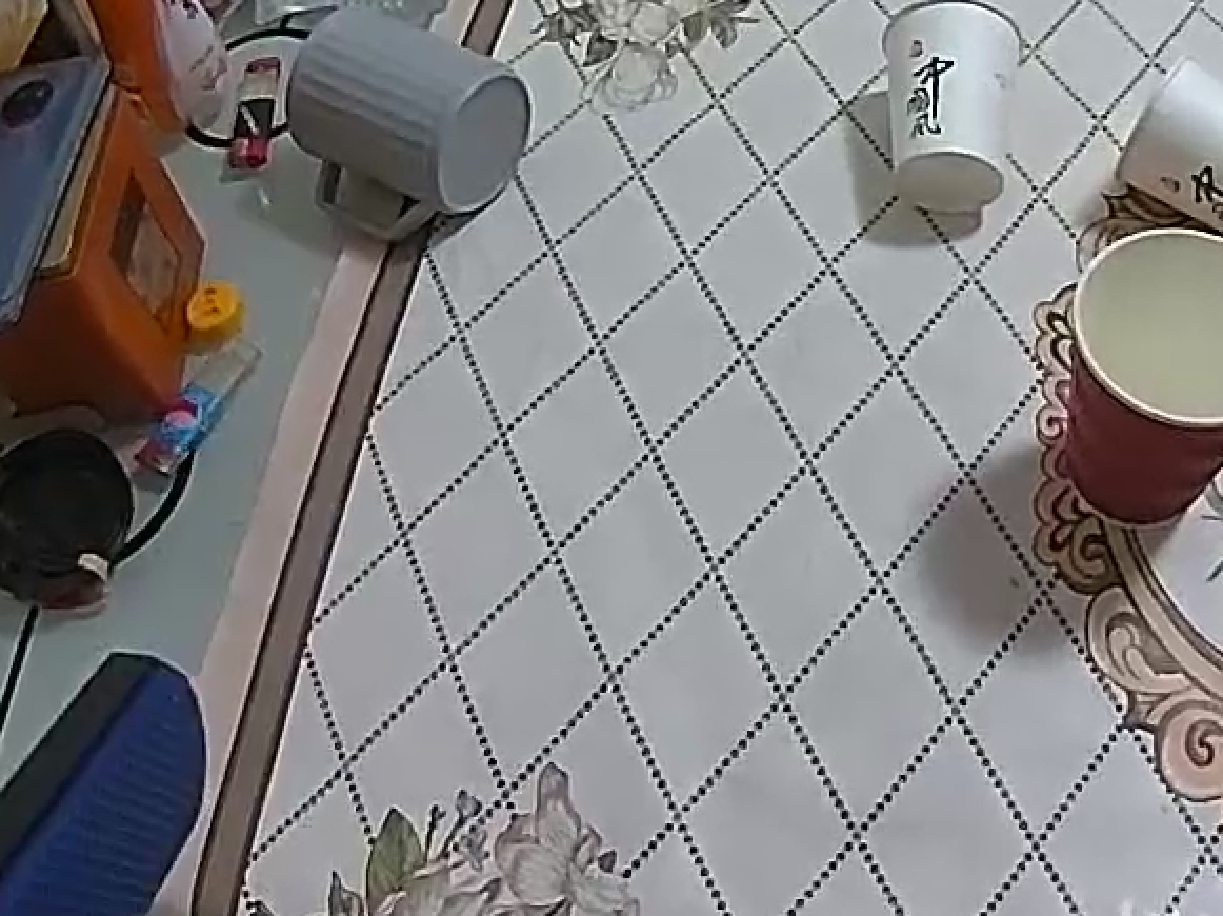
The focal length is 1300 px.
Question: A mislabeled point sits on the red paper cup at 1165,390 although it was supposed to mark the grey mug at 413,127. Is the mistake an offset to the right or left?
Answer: Right.

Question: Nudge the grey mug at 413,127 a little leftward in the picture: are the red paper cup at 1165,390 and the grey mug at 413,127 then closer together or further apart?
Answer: Further apart.

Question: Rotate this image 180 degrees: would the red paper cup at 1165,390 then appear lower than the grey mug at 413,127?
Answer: No.

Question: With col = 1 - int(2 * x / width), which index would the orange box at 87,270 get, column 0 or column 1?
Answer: Column 1.

